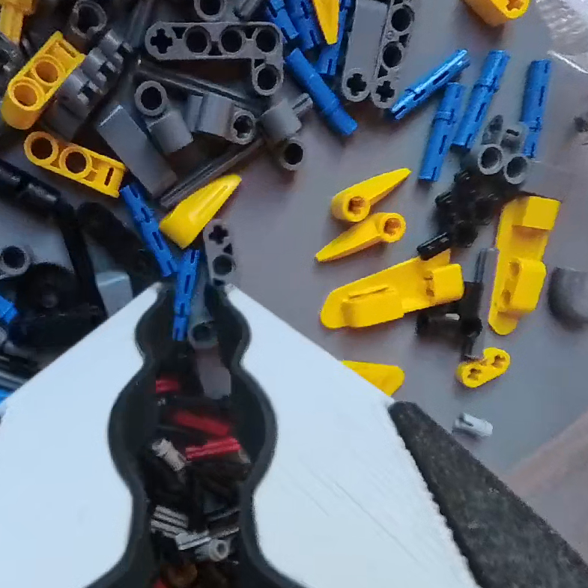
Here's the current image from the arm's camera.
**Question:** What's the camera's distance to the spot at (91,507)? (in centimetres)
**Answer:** 7.3cm

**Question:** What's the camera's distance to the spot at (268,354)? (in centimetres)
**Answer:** 11.0cm

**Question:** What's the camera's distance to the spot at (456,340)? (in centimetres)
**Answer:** 18.5cm

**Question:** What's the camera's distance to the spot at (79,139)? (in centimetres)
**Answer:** 14.0cm

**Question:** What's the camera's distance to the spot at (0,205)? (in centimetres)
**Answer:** 13.7cm

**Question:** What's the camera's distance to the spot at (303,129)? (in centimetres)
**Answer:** 15.9cm

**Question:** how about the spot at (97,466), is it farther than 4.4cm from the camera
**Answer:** Yes

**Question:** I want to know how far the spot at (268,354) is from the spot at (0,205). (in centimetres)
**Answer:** 7.8cm

